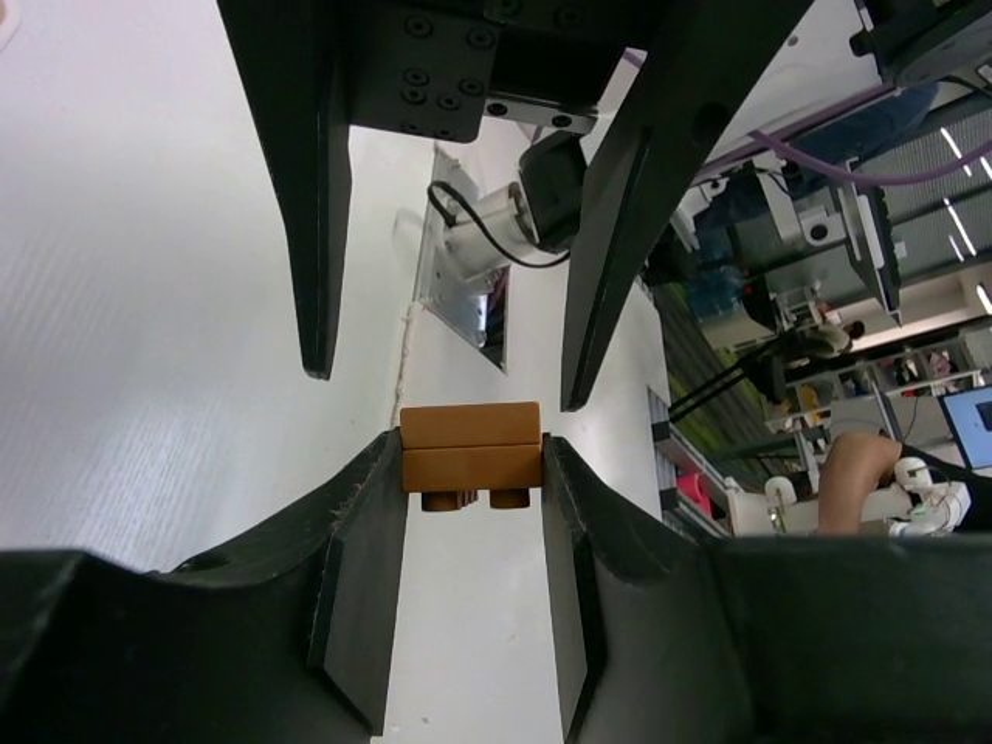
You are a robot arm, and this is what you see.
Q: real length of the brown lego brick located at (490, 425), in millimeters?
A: roughly 31 mm
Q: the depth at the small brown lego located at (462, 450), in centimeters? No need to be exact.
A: roughly 14 cm
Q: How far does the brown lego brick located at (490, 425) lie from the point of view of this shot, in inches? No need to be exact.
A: roughly 5 in
